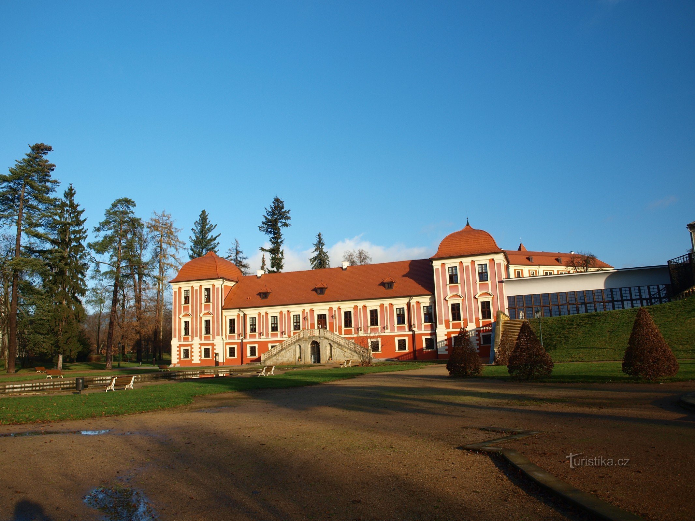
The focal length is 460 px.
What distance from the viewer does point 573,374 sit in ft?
67.2

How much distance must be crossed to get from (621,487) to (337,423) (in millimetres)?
7019

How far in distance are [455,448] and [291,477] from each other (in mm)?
3050

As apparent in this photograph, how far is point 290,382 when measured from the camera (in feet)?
77.9

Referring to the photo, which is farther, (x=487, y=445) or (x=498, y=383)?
(x=498, y=383)

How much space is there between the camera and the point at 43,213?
4519 cm

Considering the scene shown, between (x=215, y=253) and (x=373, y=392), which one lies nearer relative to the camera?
(x=373, y=392)

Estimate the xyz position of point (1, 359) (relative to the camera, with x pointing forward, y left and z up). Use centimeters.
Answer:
(5219, 3884, -1114)

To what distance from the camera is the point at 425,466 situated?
7.25 metres

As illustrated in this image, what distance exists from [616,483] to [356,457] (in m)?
3.97

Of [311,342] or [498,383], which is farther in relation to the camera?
[311,342]

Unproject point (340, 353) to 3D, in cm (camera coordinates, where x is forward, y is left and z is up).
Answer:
(4500, 73, -903)

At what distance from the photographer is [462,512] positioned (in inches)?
210

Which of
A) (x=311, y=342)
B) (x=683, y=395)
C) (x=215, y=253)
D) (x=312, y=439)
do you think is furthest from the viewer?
(x=215, y=253)

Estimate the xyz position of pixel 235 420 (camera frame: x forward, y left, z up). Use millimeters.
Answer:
(12734, 3070, -4395)

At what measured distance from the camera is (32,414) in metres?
14.3

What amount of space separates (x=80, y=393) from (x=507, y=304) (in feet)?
120

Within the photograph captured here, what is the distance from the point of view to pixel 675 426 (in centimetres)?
911

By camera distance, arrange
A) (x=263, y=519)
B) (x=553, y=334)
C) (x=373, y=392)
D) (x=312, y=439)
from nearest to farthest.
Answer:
(x=263, y=519)
(x=312, y=439)
(x=373, y=392)
(x=553, y=334)

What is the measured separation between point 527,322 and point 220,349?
38.8 meters

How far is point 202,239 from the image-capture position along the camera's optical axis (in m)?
74.8

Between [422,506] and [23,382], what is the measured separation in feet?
113

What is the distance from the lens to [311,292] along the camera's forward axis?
52.5m
